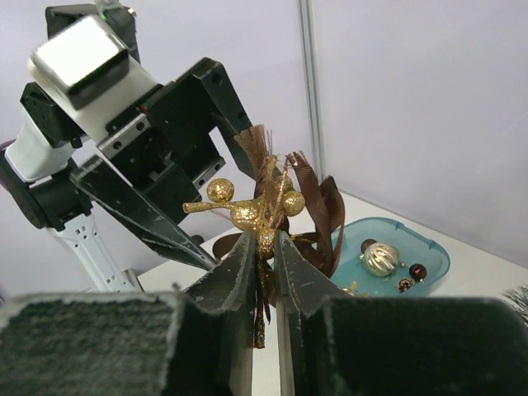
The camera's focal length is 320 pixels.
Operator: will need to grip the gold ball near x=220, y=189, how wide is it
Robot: around 0.6 inches
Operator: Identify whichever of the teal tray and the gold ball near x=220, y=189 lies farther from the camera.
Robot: the teal tray
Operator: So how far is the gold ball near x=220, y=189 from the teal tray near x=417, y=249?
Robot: around 27.5 inches
